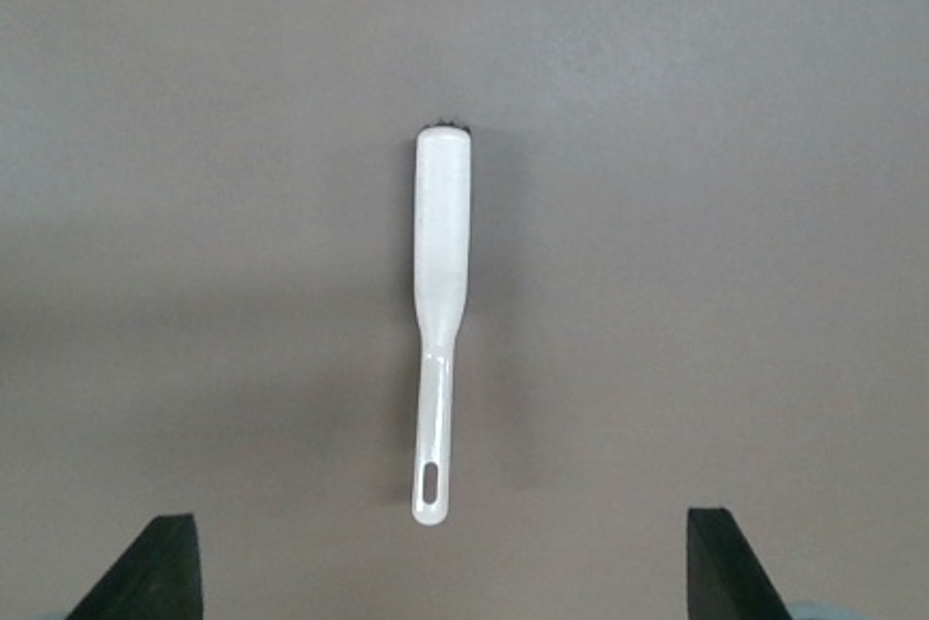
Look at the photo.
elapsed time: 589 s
how far to the brush located at (438, 306) from the fingertips
0.410 m
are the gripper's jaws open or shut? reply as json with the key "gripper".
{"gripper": "open"}
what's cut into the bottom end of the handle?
an elongated oval hole
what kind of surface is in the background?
it's a plain, smooth grayish-brown surface.
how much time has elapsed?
589 seconds have elapsed.
